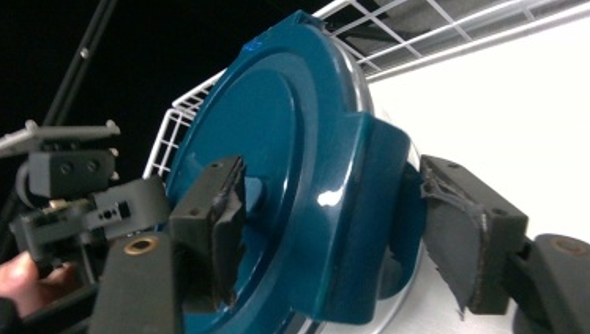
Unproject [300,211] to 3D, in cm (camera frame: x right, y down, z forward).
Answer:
(0.2, 1.2, 9.3)

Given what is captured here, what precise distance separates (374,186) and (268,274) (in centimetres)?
4.1

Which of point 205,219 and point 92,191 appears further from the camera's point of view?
point 92,191

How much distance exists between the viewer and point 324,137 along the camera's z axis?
0.308 ft

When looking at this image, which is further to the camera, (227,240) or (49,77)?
(49,77)

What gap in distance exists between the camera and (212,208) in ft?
0.239

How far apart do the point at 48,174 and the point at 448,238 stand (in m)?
0.235

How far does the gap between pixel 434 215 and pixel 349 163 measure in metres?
0.027

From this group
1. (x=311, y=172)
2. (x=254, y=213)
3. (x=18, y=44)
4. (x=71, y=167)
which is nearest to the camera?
(x=311, y=172)

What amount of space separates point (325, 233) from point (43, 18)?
0.915 meters

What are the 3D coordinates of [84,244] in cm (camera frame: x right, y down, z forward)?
(-11.0, 4.1, 18.2)

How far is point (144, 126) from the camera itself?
882mm

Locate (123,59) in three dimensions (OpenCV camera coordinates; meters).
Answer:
(-0.418, -0.264, 0.839)

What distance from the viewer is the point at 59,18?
751 millimetres

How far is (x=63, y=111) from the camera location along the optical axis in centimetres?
78.1

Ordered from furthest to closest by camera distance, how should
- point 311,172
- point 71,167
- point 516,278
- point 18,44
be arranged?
point 18,44
point 71,167
point 311,172
point 516,278

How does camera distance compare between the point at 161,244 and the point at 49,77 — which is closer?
the point at 161,244

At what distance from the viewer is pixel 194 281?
73 millimetres

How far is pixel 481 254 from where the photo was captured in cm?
6.7

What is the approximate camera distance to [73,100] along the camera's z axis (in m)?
0.789

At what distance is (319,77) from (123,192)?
112 mm

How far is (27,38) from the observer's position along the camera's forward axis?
0.727 m

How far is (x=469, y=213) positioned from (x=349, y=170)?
2.7 centimetres
